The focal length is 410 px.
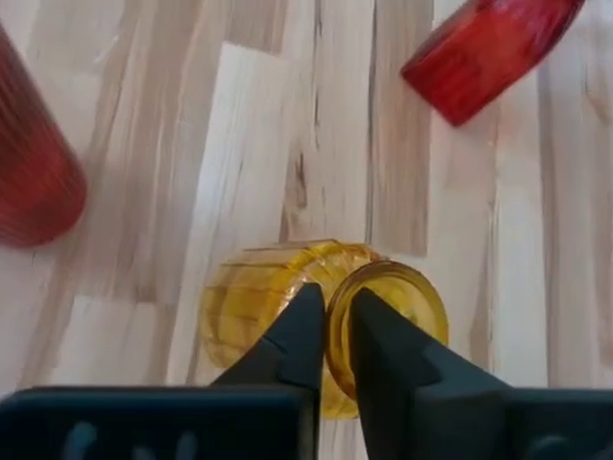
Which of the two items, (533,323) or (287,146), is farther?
(533,323)

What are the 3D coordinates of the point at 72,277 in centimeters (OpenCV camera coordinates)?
(-9.8, 2.0, 17.0)

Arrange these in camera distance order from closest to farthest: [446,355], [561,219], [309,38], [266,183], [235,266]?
[446,355] → [235,266] → [266,183] → [309,38] → [561,219]

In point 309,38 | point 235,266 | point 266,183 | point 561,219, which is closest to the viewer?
point 235,266

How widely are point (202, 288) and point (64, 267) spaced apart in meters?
0.057

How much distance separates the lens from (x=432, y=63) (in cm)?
23.6

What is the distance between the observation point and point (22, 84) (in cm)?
9.6

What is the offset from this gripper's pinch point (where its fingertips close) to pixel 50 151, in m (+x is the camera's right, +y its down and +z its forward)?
(-0.086, -0.044, 0.014)

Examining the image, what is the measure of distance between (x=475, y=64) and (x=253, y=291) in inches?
7.25

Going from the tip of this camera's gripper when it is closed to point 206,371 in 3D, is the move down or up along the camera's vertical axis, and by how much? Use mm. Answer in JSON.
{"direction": "down", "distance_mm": 42}

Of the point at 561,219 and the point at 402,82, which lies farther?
the point at 561,219

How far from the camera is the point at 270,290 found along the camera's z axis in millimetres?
116

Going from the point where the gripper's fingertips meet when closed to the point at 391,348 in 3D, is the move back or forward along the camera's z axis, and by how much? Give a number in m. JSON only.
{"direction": "back", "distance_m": 0.039}

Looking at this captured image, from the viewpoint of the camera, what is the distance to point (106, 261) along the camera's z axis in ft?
0.577

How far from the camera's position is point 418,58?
242 millimetres

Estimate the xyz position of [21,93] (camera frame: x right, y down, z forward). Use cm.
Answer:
(-6.7, -3.2, 9.5)

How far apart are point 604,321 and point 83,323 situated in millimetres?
299

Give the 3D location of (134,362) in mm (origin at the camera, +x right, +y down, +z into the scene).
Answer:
(-73, 56, 173)

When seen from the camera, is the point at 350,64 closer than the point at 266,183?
No

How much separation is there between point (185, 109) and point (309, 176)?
0.069m

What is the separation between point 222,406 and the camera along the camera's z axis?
0.034 m

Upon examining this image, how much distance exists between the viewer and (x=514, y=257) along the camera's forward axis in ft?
0.813

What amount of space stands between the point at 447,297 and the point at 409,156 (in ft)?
0.267

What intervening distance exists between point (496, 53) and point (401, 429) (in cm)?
21.6

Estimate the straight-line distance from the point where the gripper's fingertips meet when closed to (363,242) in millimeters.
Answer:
110

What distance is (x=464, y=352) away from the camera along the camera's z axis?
8.89 inches

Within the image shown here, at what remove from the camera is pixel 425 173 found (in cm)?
23.8
